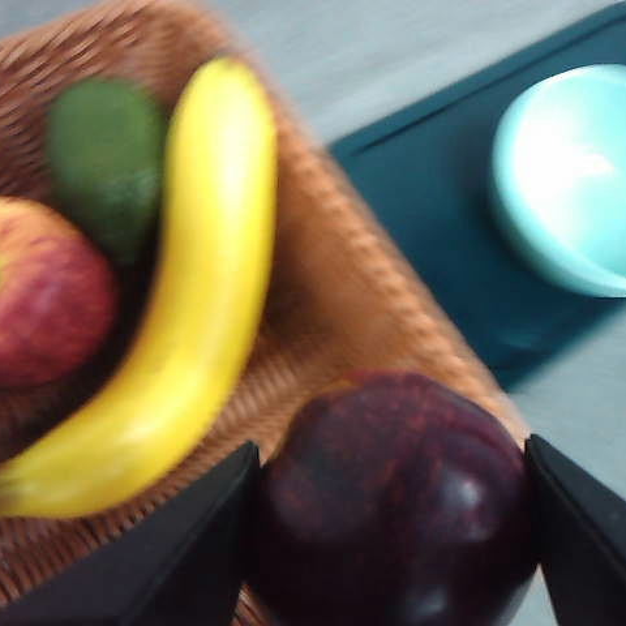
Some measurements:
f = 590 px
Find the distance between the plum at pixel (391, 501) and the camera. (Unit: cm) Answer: 9.5 cm
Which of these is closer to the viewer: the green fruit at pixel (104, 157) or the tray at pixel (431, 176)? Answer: the green fruit
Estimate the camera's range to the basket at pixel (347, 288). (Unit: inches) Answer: 10.3 in
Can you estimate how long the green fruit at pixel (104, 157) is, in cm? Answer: 7.4 cm
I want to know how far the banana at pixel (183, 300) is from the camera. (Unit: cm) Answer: 23.8 cm
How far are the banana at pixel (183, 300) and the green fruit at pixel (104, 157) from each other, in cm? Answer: 6.8 cm
